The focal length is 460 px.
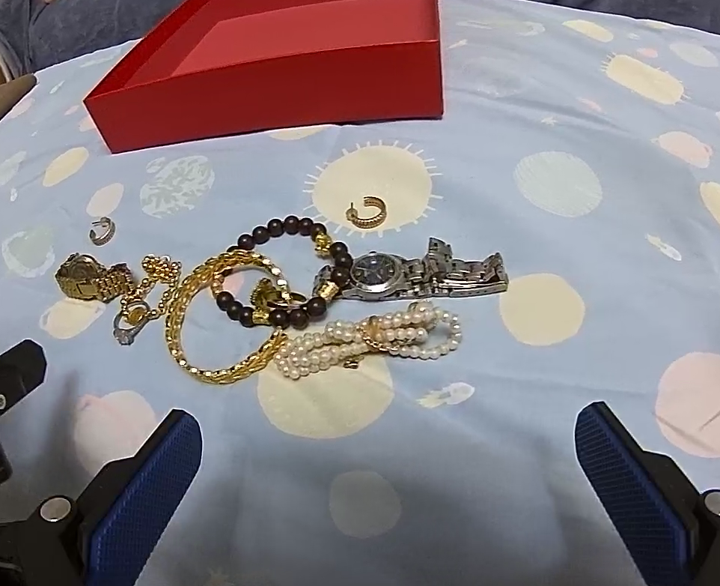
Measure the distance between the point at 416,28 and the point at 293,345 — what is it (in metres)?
0.291

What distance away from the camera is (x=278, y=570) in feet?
0.424

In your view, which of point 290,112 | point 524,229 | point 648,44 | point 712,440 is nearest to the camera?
point 712,440

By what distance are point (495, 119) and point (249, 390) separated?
199mm

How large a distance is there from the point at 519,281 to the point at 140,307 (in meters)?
0.172

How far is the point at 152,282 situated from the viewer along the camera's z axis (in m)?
0.212

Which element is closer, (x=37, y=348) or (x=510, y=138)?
(x=37, y=348)

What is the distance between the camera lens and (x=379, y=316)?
0.183 metres

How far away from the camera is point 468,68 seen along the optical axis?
0.925 ft

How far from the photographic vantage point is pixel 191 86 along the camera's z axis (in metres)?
0.245

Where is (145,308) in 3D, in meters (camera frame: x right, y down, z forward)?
(-0.102, 0.008, 0.203)

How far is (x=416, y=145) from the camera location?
242 millimetres

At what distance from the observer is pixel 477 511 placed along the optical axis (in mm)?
132

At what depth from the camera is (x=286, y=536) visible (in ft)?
0.446

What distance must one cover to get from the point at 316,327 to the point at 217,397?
0.049 metres

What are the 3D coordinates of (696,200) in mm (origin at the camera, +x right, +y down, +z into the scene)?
(176, -47, 191)

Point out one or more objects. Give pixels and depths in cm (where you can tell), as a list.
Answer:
- silver watch (421,270): 19.0 cm
- pearl bracelet (376,342)
- gold watch (88,277): 20.7 cm
- empty red box (279,101): 25.3 cm
- dark bead bracelet (284,270)
- thick gold bracelet (227,323)

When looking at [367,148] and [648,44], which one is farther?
[648,44]
